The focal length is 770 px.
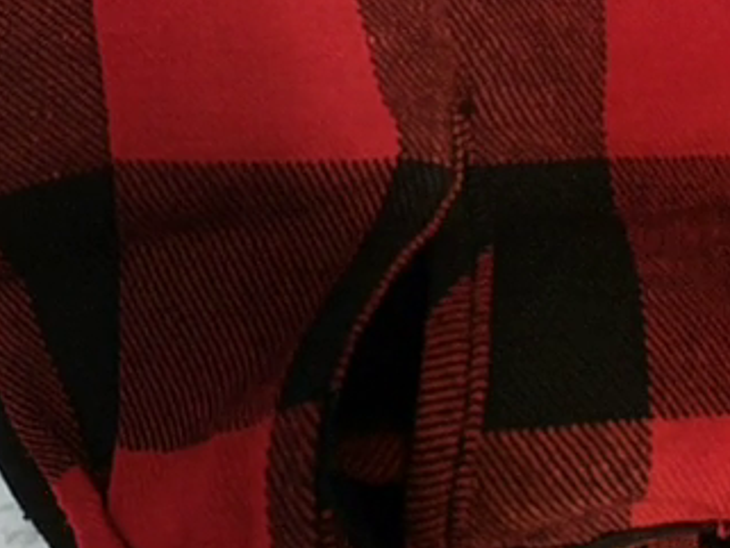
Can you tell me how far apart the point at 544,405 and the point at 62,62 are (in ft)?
0.219

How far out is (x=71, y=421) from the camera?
9.5 cm

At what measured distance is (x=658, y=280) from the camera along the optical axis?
3.37 inches

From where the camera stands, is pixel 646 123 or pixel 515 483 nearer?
pixel 515 483

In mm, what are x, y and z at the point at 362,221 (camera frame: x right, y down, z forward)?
(0, -6, 92)

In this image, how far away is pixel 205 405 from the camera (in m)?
0.089

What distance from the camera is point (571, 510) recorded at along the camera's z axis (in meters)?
0.077

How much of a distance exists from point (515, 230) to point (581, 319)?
0.051 feet

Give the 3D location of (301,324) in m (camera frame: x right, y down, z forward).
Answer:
(-0.007, 0.006, 0.090)

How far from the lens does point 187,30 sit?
0.084 meters

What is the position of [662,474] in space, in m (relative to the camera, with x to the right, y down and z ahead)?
(0.032, 0.021, 0.076)

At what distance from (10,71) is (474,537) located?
0.075m

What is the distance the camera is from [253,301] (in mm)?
91

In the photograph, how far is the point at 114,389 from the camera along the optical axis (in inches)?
3.68

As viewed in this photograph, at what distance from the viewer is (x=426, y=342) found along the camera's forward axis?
0.274 feet

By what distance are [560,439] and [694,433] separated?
0.60 inches

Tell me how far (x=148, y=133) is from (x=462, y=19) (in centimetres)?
4.1

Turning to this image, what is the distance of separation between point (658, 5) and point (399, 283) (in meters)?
0.053

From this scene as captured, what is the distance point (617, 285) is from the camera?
8.5 centimetres
